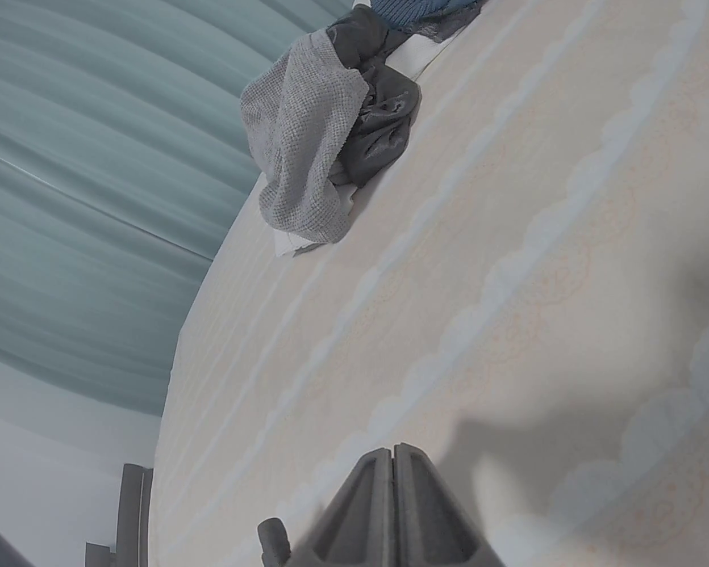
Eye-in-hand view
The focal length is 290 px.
The camera sees the spot at (593, 272) at a depth of 8 cm.
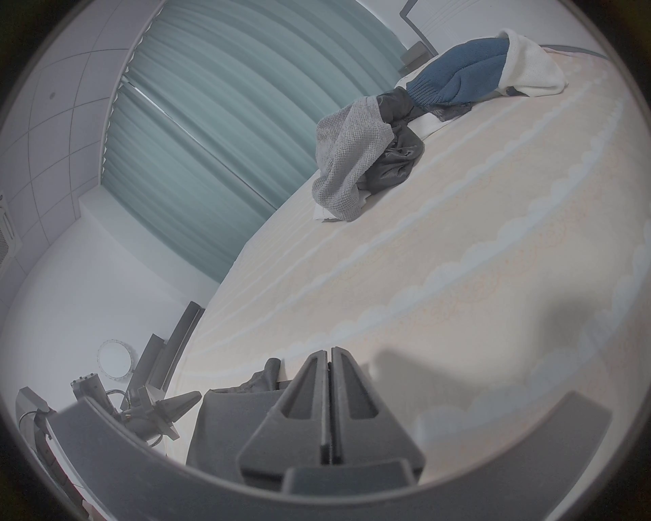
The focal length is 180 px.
The camera sees the spot at (338, 182) at a depth of 22 cm.
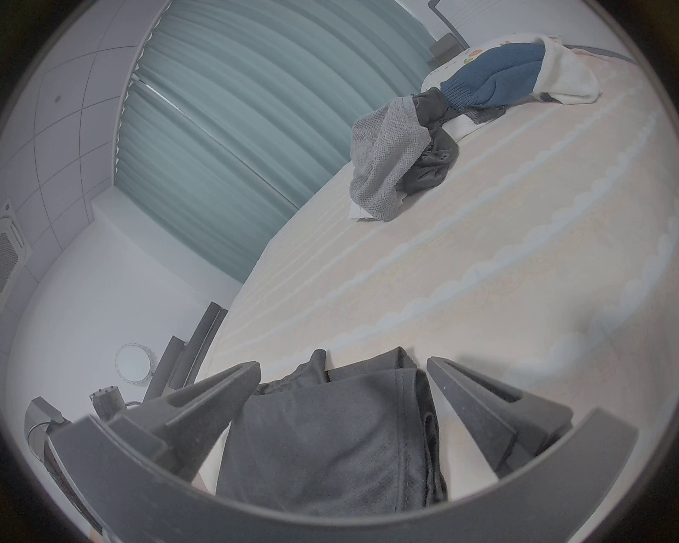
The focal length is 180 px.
The camera sees the spot at (410, 202) at a depth of 25 cm.
